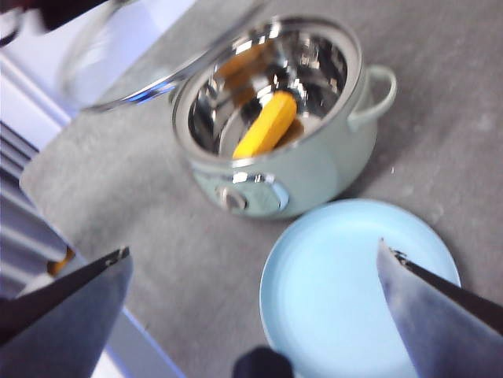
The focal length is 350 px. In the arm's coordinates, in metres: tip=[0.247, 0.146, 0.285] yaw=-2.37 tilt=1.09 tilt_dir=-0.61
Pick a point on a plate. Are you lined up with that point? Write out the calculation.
Plate: at (345, 284)
Where the gripper would land if lowered vertically: below the picture
Gap right in the picture ≈ 0.013 m
Gap up in the picture ≈ 0.098 m
Picture right, in the arm's axes = (cos(yaw), sin(yaw)) = (cos(-2.37), sin(-2.37)) = (-0.717, -0.697)
Picture up, in the arm's axes = (-sin(yaw), cos(yaw)) = (0.697, -0.717)
Move = gap right * picture right + gap up * picture up = 0.013 * (-0.717, -0.697) + 0.098 * (0.697, -0.717) = (0.059, -0.079) m
New position = tip + move = (0.247, 0.146) + (0.059, -0.079) = (0.306, 0.067) m
Length of the move = sqrt(0.059^2 + (-0.079)^2) = 0.099 m
Lined up (within 0.02 m)? 0.099 >= 0.02, so no
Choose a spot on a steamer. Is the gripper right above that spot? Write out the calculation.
Steamer: at (315, 176)
Where the gripper would land if lowered vertically: below the picture
Gap right in the picture ≈ 0.005 m
Gap up in the picture ≈ 0.189 m
Picture right, in the arm's axes = (cos(yaw), sin(yaw)) = (cos(-2.37), sin(-2.37)) = (-0.717, -0.697)
Picture up, in the arm's axes = (-sin(yaw), cos(yaw)) = (0.697, -0.717)
Move = gap right * picture right + gap up * picture up = 0.005 * (-0.717, -0.697) + 0.189 * (0.697, -0.717) = (0.128, -0.139) m
New position = tip + move = (0.247, 0.146) + (0.128, -0.139) = (0.375, 0.007) m
Length of the move = sqrt(0.128^2 + (-0.139)^2) = 0.189 m
Lined up (within 0.02 m)? 0.189 >= 0.02, so no
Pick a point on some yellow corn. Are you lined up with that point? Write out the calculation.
Yellow corn: at (267, 124)
Where the gripper would land if lowered vertically: below the picture
Gap right in the picture ≈ -0.047 m
Gap up in the picture ≈ 0.286 m
Picture right, in the arm's axes = (cos(yaw), sin(yaw)) = (cos(-2.37), sin(-2.37)) = (-0.717, -0.697)
Picture up, in the arm's axes = (-sin(yaw), cos(yaw)) = (0.697, -0.717)
Move = gap right * picture right + gap up * picture up = -0.047 * (-0.717, -0.697) + 0.286 * (0.697, -0.717) = (0.233, -0.172) m
New position = tip + move = (0.247, 0.146) + (0.233, -0.172) = (0.480, -0.026) m
Length of the move = sqrt(0.233^2 + (-0.172)^2) = 0.290 m
Lined up (within 0.02 m)? 0.290 >= 0.02, so no
